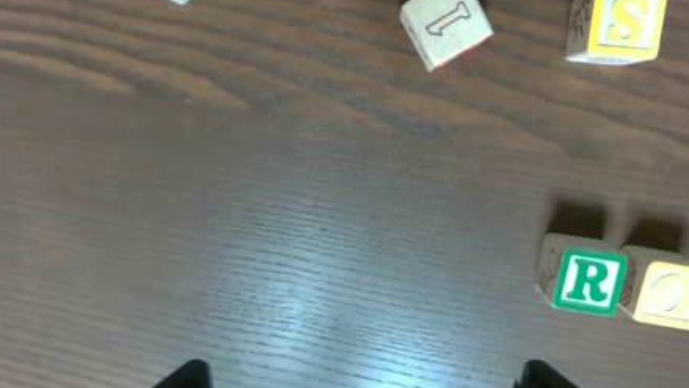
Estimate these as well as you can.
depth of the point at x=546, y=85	24.8 centimetres
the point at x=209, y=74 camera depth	26.2 centimetres
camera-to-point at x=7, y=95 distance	27.3 centimetres
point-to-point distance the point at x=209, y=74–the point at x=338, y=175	8.2 centimetres
